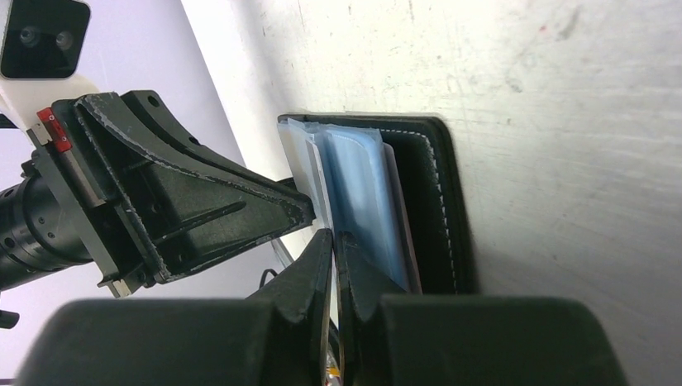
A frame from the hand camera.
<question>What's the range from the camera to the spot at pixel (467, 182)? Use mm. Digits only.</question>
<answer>79</answer>
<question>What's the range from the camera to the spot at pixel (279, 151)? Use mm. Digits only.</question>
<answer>284</answer>
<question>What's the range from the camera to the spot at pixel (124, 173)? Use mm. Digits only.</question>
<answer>176</answer>
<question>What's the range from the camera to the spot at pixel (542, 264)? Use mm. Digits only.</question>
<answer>67</answer>
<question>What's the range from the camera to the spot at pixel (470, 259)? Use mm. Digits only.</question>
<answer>90</answer>
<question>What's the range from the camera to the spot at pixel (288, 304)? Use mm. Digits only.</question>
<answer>73</answer>
